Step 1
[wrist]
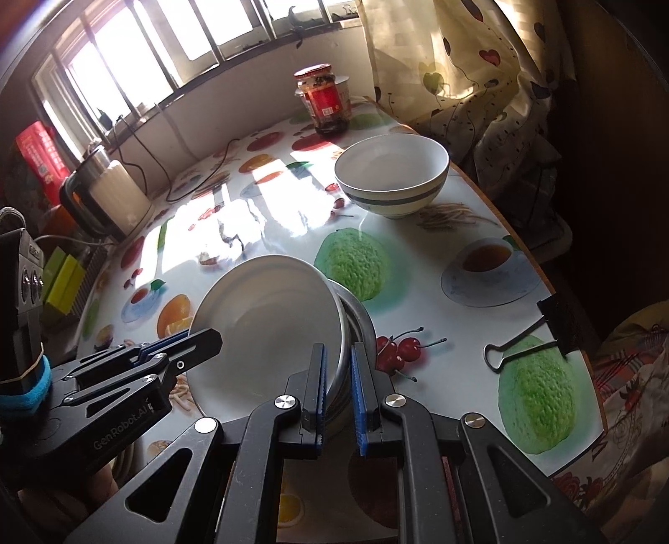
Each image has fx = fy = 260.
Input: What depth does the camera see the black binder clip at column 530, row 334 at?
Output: Roughly 6.1 in from the viewpoint.
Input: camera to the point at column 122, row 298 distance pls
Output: That's 13.7 in.
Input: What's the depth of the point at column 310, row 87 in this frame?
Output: Maybe 13.2 in.
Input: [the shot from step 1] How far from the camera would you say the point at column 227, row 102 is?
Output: The point at column 227, row 102 sits about 19.6 in away.
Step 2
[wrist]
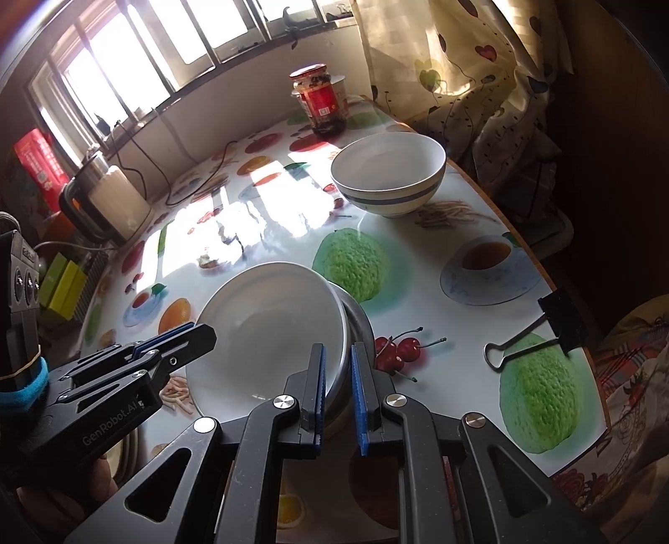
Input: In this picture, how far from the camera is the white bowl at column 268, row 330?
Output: 6.6 in.
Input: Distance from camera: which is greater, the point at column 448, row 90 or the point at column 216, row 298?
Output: The point at column 448, row 90, I'd say.
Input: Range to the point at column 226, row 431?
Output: I'd estimate 2.6 in.
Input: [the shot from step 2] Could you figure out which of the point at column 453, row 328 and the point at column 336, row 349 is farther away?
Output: That would be the point at column 453, row 328.
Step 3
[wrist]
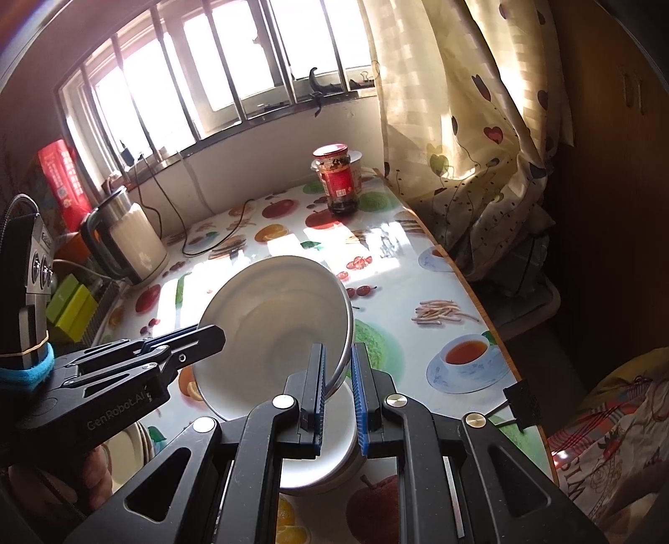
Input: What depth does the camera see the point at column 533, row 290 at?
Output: Somewhere near 24.1 in.
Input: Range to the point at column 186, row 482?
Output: Its depth is about 1.6 in.
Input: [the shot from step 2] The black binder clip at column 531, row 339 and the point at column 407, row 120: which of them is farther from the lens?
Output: The point at column 407, row 120 is farther.
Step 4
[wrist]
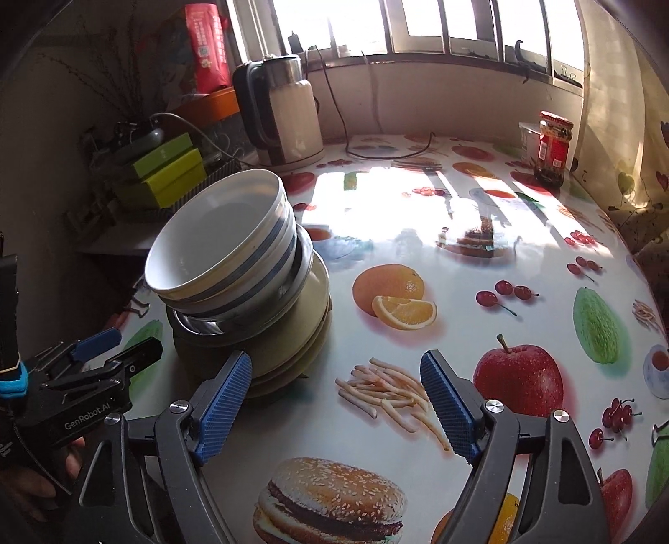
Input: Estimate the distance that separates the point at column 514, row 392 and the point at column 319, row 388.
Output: Roughly 5.8 in.
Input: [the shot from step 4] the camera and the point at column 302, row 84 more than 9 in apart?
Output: yes
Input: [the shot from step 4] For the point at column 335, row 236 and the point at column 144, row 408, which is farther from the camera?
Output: It would be the point at column 335, row 236.
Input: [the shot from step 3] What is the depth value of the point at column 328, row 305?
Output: Around 6.2 in.
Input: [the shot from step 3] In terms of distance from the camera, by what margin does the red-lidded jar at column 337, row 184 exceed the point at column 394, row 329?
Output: 6.3 in behind.
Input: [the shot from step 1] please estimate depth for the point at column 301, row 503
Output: About 5.4 in.
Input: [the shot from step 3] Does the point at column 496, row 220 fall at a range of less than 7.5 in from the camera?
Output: no
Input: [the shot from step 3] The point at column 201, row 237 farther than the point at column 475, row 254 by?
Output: The point at column 201, row 237 is farther by 3.1 in.
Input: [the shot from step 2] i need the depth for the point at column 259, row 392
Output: Estimated at 5.9 in.
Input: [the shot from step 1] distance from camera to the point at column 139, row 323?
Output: Roughly 11.6 in from the viewpoint.
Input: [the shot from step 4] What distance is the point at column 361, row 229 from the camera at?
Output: Maybe 11.7 in.
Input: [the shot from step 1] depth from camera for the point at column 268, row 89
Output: That's 19.6 in.
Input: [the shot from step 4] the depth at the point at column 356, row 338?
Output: The point at column 356, row 338 sits about 7.9 in away.
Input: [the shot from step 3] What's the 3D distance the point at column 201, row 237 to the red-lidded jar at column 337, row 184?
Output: Best guess: 15.5 in.
